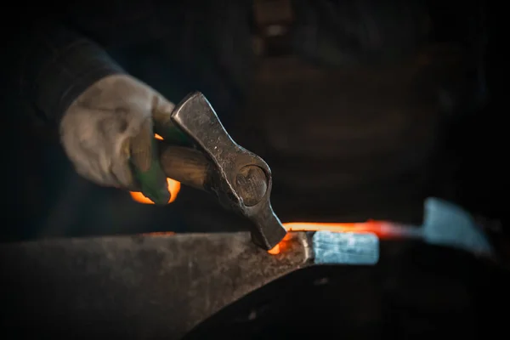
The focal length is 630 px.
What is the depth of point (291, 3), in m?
0.763
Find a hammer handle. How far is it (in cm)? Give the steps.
Pixel: (185, 165)
Edges: (160, 150), (206, 178)
Size in the image = √((206 - 160)² + (178 - 150)²) = 54 px
Actual size ≈ 4.4 cm
Distance = focal length · actual size / size in the image = 630 · 4.4 / 54 = 51.3 cm
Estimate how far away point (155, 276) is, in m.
0.537
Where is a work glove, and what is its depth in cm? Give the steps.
Pixel: (119, 136)
Edges: (93, 83), (155, 202)
Size in the image = √((155 - 93)² + (202 - 83)²) = 134 px
Actual size ≈ 11.8 cm
Distance = focal length · actual size / size in the image = 630 · 11.8 / 134 = 55.5 cm
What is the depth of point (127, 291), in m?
0.537
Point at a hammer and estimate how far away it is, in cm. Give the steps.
Pixel: (222, 168)
Edges: (174, 109), (280, 240)
Size in the image = √((280 - 174)² + (240 - 109)²) = 169 px
Actual size ≈ 12.1 cm
Distance = focal length · actual size / size in the image = 630 · 12.1 / 169 = 45.1 cm
